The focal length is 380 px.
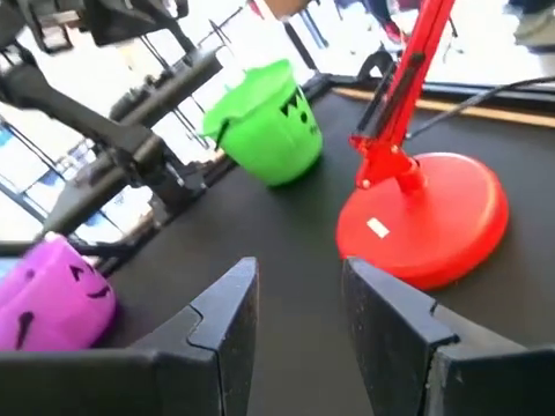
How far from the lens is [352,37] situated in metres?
3.648

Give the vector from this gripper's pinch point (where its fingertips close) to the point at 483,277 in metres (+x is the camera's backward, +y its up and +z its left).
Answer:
(-0.169, -0.033, -0.144)

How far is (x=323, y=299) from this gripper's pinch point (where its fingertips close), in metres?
0.254

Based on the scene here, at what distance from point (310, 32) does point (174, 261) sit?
11.527ft

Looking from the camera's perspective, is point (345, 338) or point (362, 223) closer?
point (345, 338)

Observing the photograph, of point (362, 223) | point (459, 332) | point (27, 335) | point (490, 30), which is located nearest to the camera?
point (459, 332)

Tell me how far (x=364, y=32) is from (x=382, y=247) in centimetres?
379.5

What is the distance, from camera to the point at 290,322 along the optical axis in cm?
35.5

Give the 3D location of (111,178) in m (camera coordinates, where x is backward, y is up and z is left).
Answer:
(-1.080, 0.086, 0.485)

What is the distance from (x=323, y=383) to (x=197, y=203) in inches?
18.21

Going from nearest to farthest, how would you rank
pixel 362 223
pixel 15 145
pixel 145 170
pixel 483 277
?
pixel 483 277 < pixel 362 223 < pixel 145 170 < pixel 15 145

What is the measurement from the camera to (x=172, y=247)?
2.020 ft

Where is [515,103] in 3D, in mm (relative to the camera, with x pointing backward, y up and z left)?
(-383, 107, -242)

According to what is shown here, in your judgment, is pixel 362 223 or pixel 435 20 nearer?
pixel 435 20

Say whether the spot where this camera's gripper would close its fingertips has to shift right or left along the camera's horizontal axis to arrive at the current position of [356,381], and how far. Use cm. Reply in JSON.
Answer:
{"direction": "right", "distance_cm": 5.0}

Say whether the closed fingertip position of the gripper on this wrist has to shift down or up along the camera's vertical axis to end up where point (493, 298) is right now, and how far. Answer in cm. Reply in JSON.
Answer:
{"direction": "down", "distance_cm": 4.5}

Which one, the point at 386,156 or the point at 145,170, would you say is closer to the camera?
the point at 386,156

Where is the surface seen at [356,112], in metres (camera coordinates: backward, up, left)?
(-0.587, 0.149, -0.123)

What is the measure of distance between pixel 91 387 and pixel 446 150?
16.81 inches

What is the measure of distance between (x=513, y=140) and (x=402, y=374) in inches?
14.43

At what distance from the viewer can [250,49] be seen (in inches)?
133.71

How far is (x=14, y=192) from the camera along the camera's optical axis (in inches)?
133.61

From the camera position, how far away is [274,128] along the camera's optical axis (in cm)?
48.0

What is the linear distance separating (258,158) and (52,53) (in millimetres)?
259

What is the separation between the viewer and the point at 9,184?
3.382 metres

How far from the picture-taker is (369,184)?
0.336m

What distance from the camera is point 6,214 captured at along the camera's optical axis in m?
3.468
